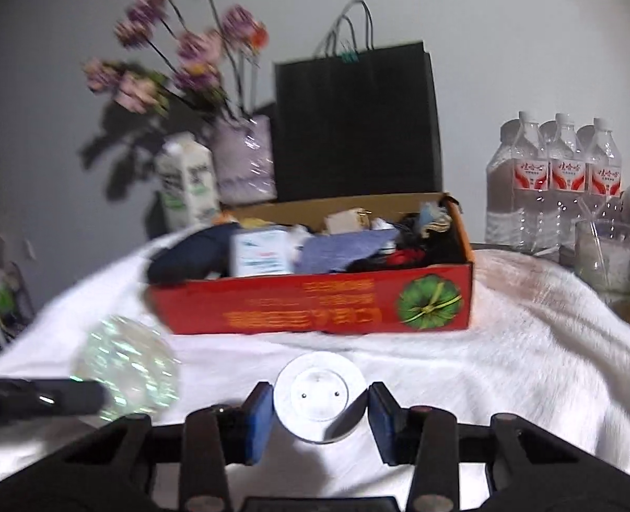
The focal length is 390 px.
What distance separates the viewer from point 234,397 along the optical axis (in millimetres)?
299

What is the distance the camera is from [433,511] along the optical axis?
5.0cm

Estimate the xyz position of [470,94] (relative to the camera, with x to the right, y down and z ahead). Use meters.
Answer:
(0.247, -0.268, 0.557)

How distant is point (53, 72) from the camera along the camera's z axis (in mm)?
942

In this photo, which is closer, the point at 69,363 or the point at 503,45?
the point at 69,363

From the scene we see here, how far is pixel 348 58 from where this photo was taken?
534 mm

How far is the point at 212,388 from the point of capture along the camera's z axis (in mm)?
311

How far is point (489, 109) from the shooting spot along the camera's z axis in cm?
55.2

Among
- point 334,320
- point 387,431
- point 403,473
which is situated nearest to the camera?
point 387,431

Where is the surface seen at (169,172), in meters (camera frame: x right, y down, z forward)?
(-0.255, -0.151, 0.643)

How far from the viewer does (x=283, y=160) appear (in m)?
0.616

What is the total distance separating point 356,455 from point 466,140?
537 millimetres

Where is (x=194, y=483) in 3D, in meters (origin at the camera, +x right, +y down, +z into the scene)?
(-0.022, 0.040, 0.058)

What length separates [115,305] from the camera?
1.523 feet

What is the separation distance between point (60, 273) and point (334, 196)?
121.6 centimetres

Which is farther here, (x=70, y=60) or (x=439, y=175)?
(x=70, y=60)

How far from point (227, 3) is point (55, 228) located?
100.1 centimetres

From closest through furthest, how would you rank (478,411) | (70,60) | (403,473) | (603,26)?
(403,473)
(478,411)
(603,26)
(70,60)

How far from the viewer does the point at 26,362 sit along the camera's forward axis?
1.212 feet

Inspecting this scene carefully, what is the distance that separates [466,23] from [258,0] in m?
0.387

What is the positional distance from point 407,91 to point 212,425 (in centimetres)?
52.0

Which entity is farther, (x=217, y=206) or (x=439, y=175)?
(x=217, y=206)

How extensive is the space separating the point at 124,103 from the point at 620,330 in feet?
2.341
